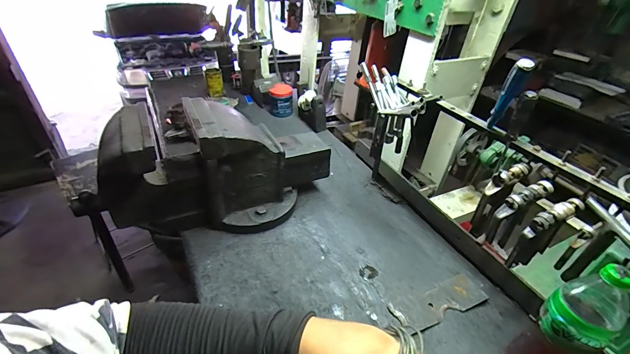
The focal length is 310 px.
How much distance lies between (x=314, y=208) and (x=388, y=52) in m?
0.70

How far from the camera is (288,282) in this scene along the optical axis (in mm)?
659

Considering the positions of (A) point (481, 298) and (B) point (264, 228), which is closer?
(A) point (481, 298)

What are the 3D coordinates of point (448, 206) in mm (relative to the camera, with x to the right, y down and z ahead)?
(429, 95, 995)

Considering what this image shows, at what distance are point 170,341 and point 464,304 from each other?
1.850 ft

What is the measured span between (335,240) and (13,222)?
209.2 cm

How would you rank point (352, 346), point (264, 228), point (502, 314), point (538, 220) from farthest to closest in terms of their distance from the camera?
point (264, 228), point (502, 314), point (538, 220), point (352, 346)

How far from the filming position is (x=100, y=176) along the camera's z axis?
59.0 cm

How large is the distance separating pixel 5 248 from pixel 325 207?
179.8 centimetres

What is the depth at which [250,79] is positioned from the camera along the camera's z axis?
1.37 meters

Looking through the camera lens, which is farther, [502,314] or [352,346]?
[502,314]

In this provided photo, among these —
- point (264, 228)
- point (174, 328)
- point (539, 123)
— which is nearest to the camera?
point (174, 328)

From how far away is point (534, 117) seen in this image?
2.25m

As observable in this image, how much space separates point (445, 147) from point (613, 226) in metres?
0.87

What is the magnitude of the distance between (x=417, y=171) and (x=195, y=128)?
1081 mm

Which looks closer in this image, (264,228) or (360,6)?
(264,228)

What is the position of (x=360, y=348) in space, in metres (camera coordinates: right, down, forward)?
(0.041, 0.154, 0.278)

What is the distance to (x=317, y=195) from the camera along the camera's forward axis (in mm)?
897

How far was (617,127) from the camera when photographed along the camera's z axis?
6.153 feet

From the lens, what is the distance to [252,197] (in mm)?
762

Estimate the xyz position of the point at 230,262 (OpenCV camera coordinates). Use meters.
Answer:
(-0.189, 0.191, 0.685)

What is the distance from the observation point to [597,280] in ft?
1.31

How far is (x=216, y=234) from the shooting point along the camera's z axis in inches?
29.54
